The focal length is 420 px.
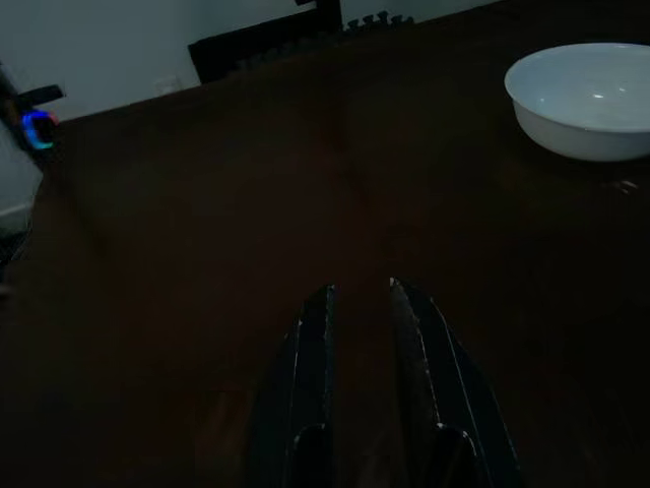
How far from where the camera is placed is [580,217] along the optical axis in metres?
0.295

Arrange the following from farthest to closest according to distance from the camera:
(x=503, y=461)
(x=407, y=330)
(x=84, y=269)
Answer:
(x=84, y=269) > (x=407, y=330) > (x=503, y=461)

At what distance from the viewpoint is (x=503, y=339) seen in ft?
0.702

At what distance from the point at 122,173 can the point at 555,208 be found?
1.401 ft

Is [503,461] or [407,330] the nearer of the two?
[503,461]

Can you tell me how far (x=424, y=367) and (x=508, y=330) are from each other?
0.542 feet

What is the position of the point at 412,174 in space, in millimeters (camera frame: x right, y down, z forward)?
(75, -60, 364)

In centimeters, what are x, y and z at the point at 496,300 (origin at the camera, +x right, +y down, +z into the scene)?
(10.4, 3.6, 25.5)

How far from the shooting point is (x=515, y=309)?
253 millimetres

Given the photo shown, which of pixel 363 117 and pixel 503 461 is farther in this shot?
pixel 363 117

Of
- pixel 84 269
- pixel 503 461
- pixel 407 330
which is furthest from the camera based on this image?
pixel 84 269

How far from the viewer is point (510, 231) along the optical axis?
0.974ft

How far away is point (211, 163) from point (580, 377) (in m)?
0.373

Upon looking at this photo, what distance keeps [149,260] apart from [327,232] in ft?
0.497

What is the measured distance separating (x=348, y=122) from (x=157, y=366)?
1.008 ft

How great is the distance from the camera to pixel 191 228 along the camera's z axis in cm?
36.6

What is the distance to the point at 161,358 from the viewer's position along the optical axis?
0.895 ft

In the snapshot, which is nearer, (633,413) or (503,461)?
(503,461)

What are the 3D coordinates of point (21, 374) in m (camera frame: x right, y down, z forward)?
(-0.208, 0.090, 0.281)

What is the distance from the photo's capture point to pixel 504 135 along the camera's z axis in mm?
378

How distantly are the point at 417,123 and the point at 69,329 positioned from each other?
1.176ft

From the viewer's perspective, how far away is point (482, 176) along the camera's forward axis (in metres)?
0.344

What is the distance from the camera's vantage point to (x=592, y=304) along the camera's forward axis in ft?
0.806
